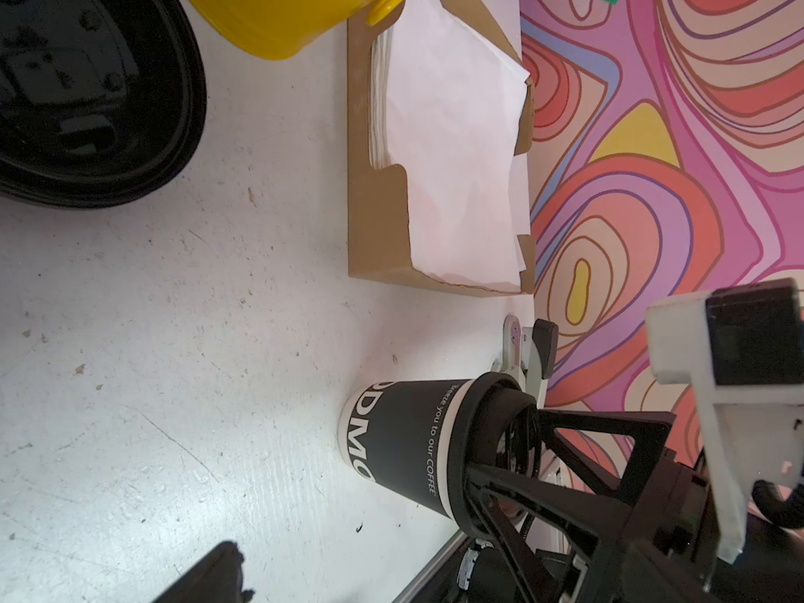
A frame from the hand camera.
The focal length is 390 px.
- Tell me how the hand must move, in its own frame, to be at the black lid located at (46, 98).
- 130 millimeters left / 98 millimeters up / 90 millimeters forward
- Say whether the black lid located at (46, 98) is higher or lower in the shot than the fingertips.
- higher
